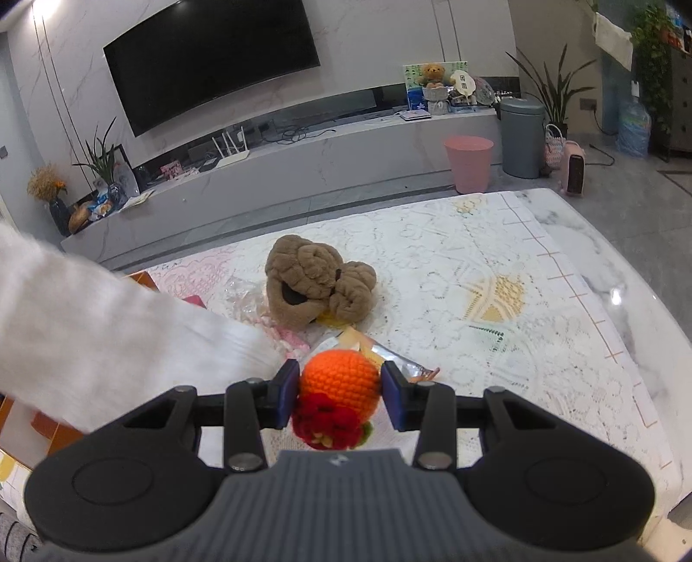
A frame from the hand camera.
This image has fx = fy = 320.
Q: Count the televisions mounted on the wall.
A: There is one television on the wall.
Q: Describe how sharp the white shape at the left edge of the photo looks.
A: It looks blurry, with soft, smeared edges.
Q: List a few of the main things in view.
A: Table, television, bins, plants, brown plush item, crocheted ball, gripper
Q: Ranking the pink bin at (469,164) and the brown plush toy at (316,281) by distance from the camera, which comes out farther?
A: The pink bin is the farther one.
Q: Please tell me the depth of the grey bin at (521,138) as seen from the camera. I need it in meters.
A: 1.27 meters, roughly.
